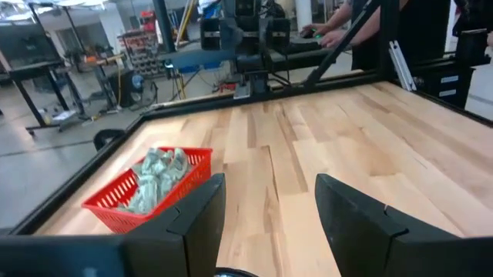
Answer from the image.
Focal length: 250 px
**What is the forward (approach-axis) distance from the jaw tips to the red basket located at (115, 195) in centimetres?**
About 18.2 cm.

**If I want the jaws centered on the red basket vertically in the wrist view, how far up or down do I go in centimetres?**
12.1 cm down relative to the gripper axis.

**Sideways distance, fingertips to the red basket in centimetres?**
That's 18.4 cm to the left.

